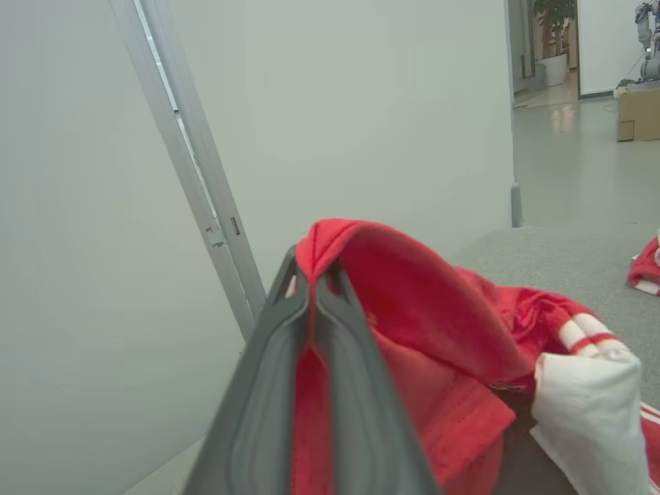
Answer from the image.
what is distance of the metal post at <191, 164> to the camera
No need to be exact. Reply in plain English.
The metal post at <191, 164> sits about 0.53 m away.
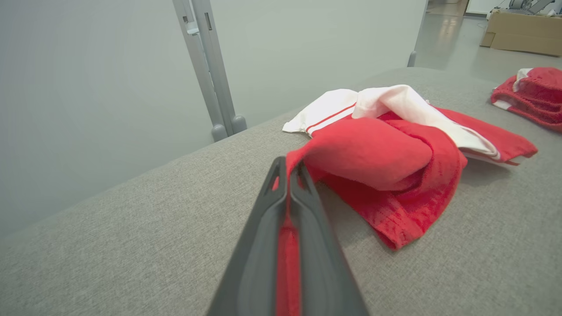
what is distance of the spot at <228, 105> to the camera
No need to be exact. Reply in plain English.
The spot at <228, 105> sits about 0.60 m away.
